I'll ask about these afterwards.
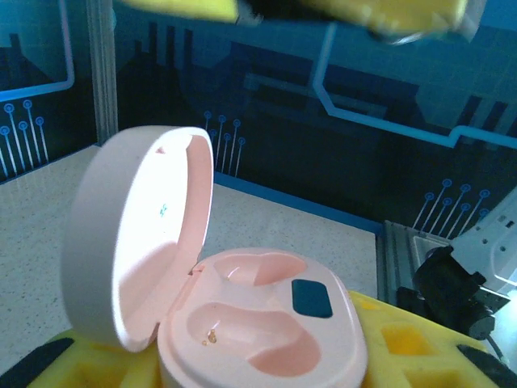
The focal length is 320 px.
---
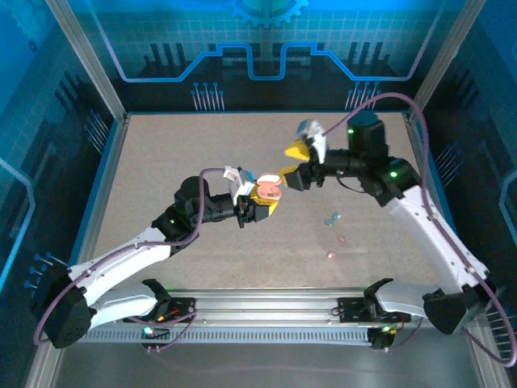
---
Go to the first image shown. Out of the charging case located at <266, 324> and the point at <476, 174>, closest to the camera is the charging case located at <266, 324>.
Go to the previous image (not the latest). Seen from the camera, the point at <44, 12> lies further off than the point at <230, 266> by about 50.7 cm.
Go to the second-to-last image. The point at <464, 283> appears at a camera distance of 34.2 cm.
